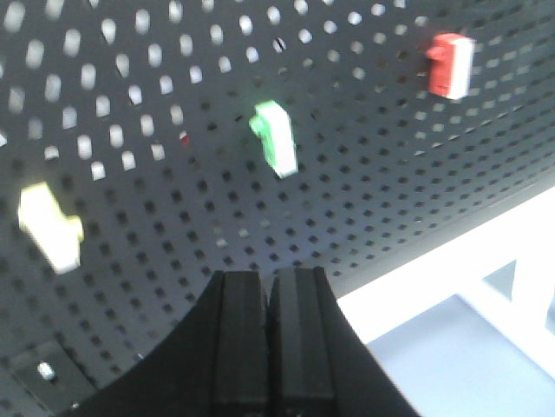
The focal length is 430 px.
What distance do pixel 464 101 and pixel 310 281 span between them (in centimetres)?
27.4

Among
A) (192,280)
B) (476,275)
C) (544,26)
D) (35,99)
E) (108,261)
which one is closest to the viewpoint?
(35,99)

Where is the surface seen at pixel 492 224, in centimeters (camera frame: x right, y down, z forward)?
(20.6, 3.2, 39.4)

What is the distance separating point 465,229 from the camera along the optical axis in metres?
0.382

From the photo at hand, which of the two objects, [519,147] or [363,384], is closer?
[363,384]

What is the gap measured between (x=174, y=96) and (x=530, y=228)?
1.121 feet

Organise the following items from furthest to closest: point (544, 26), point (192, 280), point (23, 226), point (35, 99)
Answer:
point (544, 26) → point (192, 280) → point (23, 226) → point (35, 99)

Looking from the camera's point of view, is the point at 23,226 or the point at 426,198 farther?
the point at 426,198

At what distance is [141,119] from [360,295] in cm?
23.2

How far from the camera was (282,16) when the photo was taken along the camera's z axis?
231 millimetres

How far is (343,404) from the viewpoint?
65 millimetres

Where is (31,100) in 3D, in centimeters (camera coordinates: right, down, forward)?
(-10.9, -4.1, 19.6)

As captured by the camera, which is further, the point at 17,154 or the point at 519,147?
the point at 519,147

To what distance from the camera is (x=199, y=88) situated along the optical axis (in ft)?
0.750

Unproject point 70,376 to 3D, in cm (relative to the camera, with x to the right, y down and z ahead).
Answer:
(-12.6, 11.9, 27.4)

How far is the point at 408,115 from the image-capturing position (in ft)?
0.999

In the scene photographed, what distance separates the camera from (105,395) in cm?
6.3

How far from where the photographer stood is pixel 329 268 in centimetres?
32.9

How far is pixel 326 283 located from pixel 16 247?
7.56 inches

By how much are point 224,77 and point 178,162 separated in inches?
2.14

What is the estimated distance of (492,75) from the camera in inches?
12.67

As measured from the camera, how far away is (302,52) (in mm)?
246

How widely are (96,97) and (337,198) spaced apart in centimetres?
17.0
